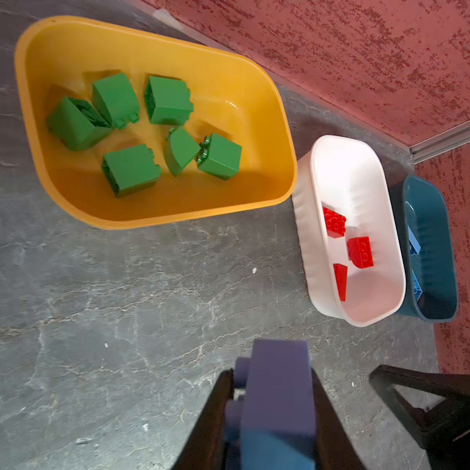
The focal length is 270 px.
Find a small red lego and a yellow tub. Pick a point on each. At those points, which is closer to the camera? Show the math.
Small red lego: at (333, 219), depth ≈ 39.9 cm
Yellow tub: at (72, 51), depth ≈ 22.5 cm
Comparison: 22.5 < 39.9
Closer to the camera: yellow tub
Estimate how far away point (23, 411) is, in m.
0.203
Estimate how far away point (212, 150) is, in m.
0.292
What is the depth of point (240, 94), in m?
0.340
